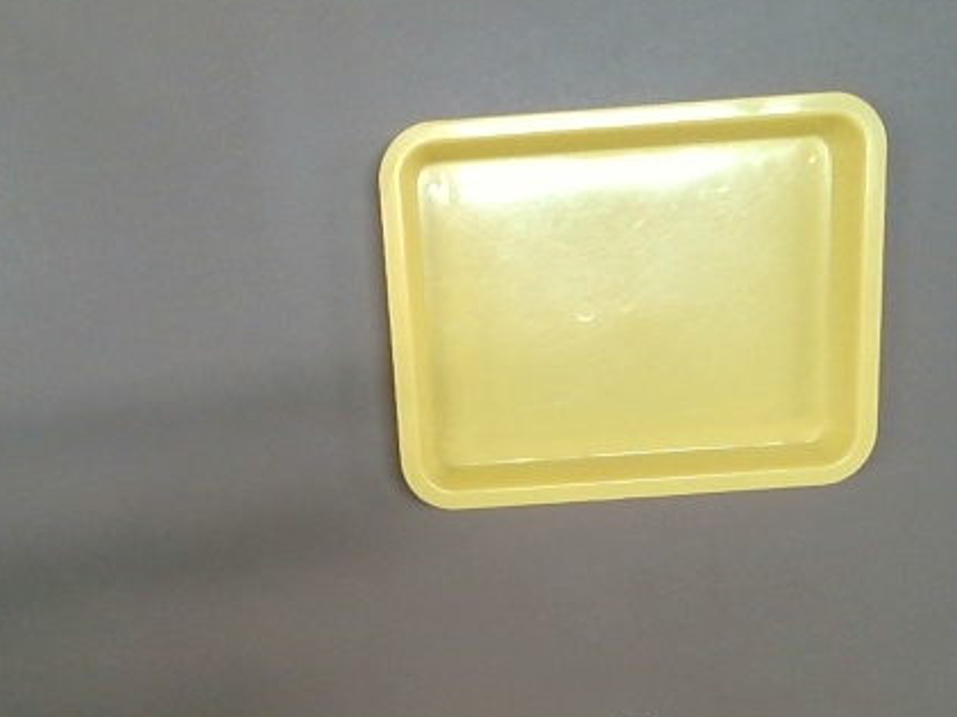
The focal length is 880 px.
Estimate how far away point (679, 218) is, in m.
0.606
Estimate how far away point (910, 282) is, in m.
0.611
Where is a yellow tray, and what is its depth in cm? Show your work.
Location: (633, 482)
Edges: (387, 318), (883, 285)
Apparent size = √((883 - 387)² + (318 - 285)²) = 497 px
Real size ≈ 33.5 cm
Distance = focal length × real size / apparent size = 880 × 33.5 / 497 = 59.3 cm
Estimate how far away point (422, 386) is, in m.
0.622
